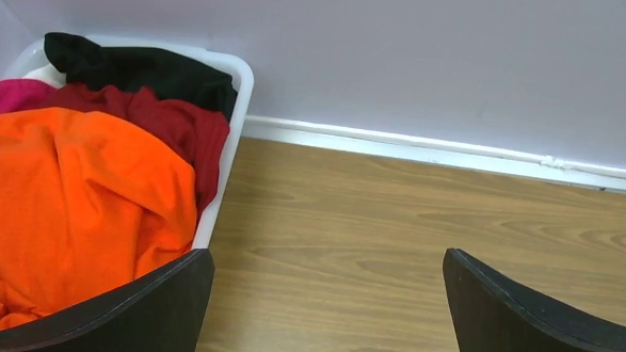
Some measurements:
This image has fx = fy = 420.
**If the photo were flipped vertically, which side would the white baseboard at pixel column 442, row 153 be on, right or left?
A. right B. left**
A

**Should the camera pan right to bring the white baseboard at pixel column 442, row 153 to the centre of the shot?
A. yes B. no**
A

